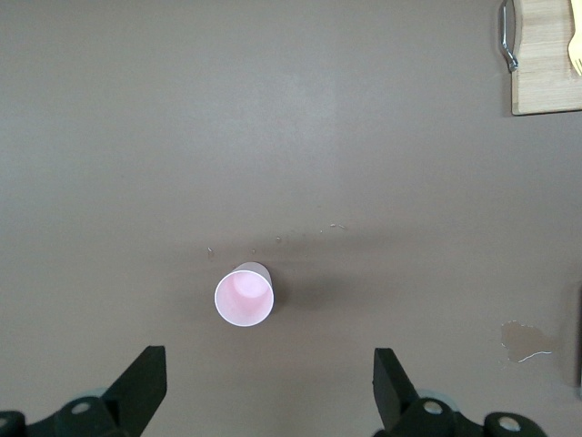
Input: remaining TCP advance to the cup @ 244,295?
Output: approximately 36.5 cm
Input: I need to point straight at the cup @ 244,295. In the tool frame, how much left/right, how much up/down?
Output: left 6.6 cm, then down 8.1 cm
